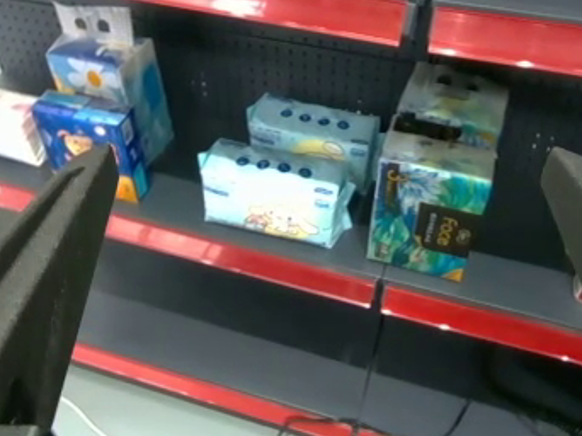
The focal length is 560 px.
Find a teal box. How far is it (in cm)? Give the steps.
Pixel: (276, 191)
Endpoints: (201, 177), (345, 207)
Size in the image = √((345 − 201)² + (207 − 177)²) = 147 px
Physical size ≈ 20.6 cm
Depth = focal length × physical size ÷ size in the image = 560 × 20.6 ÷ 147 = 78.5 cm
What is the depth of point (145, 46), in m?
0.846
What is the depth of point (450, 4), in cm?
48.3
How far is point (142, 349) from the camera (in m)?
1.081
